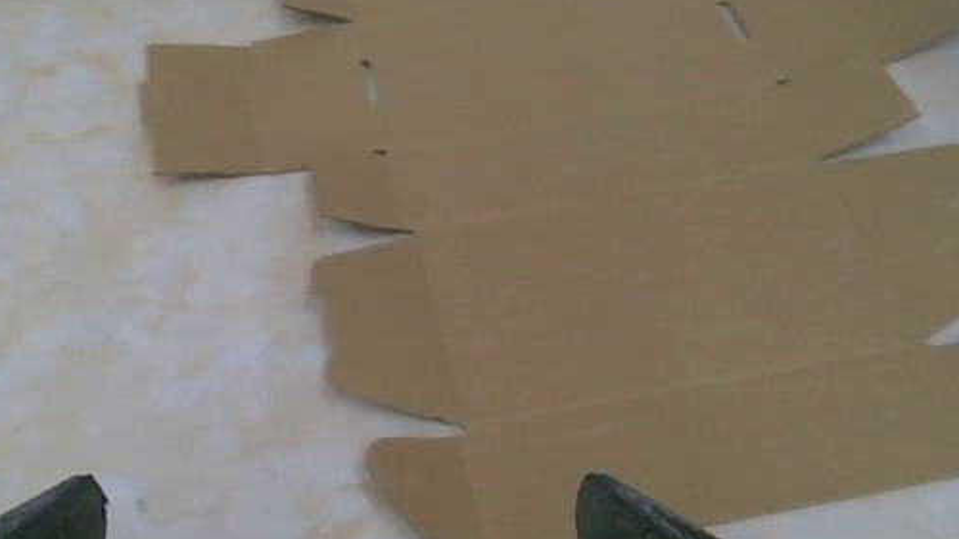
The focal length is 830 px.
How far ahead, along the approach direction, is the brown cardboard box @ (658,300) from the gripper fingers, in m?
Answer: 0.15
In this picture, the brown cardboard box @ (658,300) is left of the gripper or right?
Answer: right
